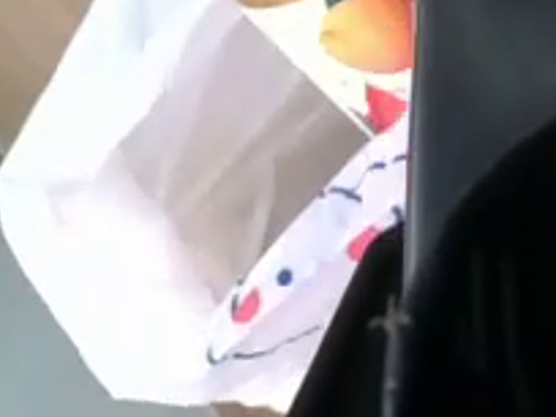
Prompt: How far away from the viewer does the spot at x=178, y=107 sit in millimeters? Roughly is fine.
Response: 403 millimeters

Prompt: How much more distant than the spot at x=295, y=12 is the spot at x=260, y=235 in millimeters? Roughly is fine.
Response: 105 millimeters

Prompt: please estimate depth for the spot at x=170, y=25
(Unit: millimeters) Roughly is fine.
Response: 383 millimeters

